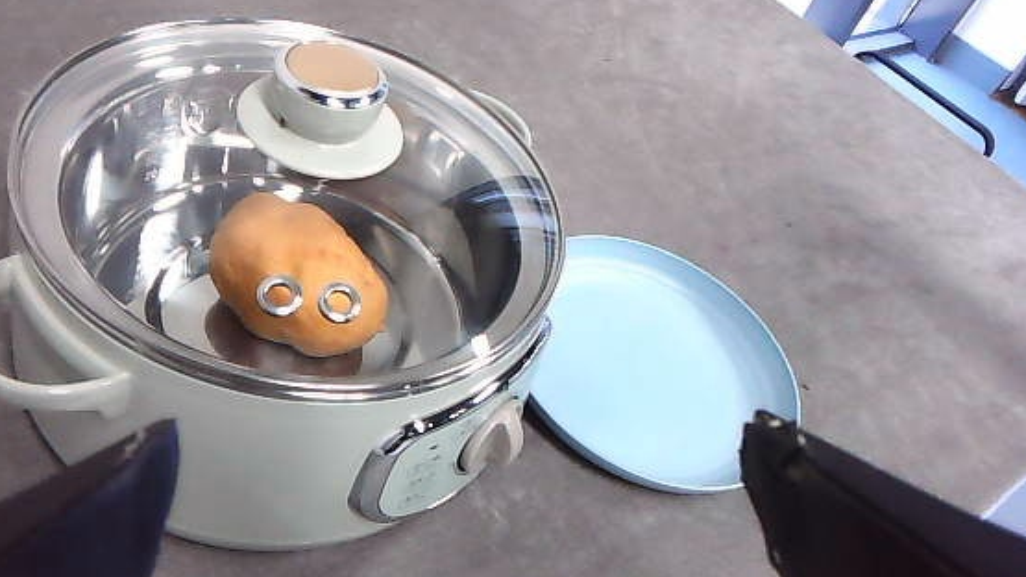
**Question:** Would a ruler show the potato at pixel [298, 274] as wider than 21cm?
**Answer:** No.

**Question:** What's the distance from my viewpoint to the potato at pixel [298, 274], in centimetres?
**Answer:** Approx. 38.4cm.

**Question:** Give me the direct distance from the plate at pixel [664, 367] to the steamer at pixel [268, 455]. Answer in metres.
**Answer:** Approx. 0.308m.

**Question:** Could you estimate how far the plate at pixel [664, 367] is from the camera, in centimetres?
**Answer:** Approx. 54.7cm.

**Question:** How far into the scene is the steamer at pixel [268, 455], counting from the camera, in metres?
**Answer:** Approx. 0.315m.

